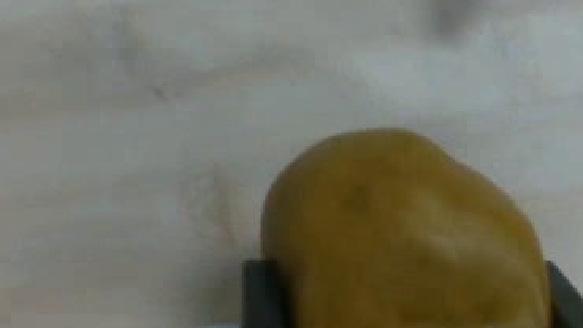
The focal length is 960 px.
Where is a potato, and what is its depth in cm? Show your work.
Pixel: (415, 287)
Endpoints: (290, 293), (548, 293)
Span in the image = 548 - 290 = 258 px
True span ≈ 4.2 cm
Depth = focal length * true span / span in the image = 960 * 4.2 / 258 = 15.6 cm
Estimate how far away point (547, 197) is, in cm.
25.4
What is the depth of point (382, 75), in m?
0.258
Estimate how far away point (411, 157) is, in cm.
17.1
